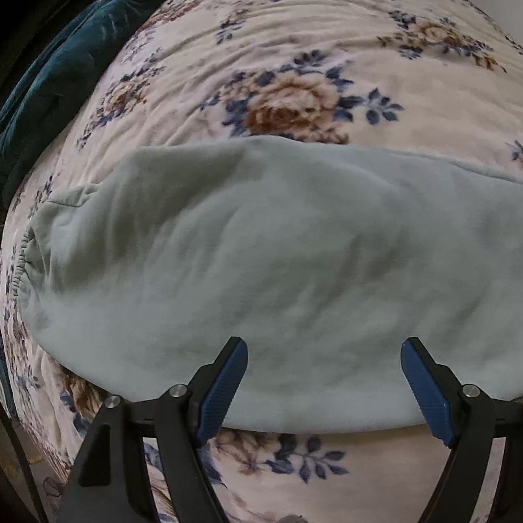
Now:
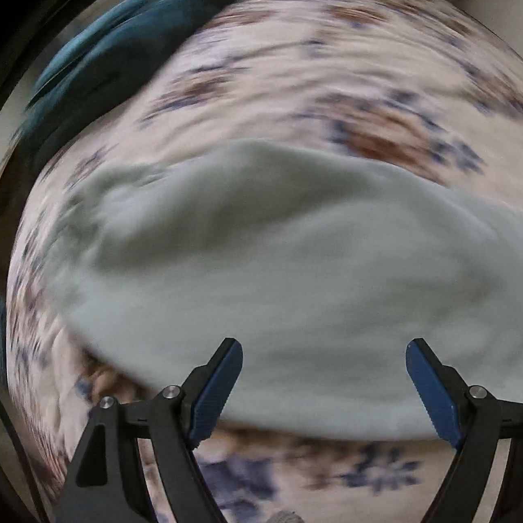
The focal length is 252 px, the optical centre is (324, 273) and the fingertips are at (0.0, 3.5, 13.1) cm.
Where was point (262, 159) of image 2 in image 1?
[146, 165]
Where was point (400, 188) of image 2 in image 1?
[279, 160]
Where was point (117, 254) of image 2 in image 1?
[65, 276]
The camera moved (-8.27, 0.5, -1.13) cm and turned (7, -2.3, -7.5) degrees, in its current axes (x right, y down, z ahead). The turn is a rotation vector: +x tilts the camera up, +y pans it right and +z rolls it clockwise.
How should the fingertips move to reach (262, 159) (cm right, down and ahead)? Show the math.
Same point in image 1: (146, 165)
Lens distortion: too large to triangulate
Estimated depth ≈ 19.9 cm
Right of the camera ≈ -5.5 cm
Down from the camera ≈ -10.0 cm
Offset = (right, down, depth) − fingertips = (-5.5, -10.0, 19.9) − (0.0, 3.5, 13.1) = (-5.5, -13.5, 6.8) cm
Would closing now pinch that exact spot? no
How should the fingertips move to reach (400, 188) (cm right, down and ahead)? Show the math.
Same point in image 1: (279, 160)
Lens distortion: too large to triangulate
Estimated depth ≈ 20.4 cm
Right of the camera ≈ 6.6 cm
Down from the camera ≈ -7.4 cm
Offset = (right, down, depth) − fingertips = (6.6, -7.4, 20.4) − (0.0, 3.5, 13.1) = (6.6, -10.9, 7.3) cm
Would closing now pinch that exact spot? no
